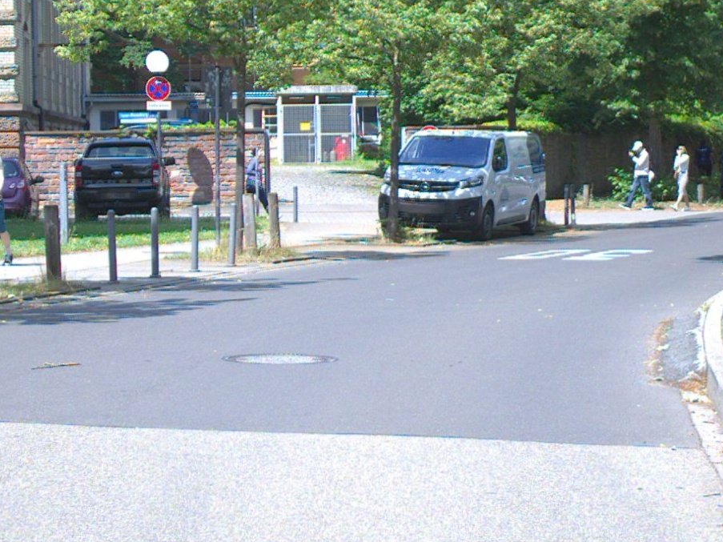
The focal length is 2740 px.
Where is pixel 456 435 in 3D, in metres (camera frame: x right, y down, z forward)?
(0.48, 0.83, 14.02)

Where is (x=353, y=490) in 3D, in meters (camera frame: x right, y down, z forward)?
(-0.04, 0.95, 11.93)

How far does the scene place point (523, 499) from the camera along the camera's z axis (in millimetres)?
11657

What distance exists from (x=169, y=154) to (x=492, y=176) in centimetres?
1015

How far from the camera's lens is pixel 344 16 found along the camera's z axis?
3819cm

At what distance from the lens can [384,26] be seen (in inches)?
1701

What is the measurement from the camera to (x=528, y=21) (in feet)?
171

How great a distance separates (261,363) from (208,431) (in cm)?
361

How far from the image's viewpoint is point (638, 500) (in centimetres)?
1165

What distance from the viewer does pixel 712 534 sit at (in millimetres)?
10726

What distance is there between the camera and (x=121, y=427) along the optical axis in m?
14.6

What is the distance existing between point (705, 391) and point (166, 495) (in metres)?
5.21

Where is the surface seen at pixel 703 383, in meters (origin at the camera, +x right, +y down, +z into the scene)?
(2.04, 0.67, 16.50)

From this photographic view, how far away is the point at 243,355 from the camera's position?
733 inches

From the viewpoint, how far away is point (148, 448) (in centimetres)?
1350
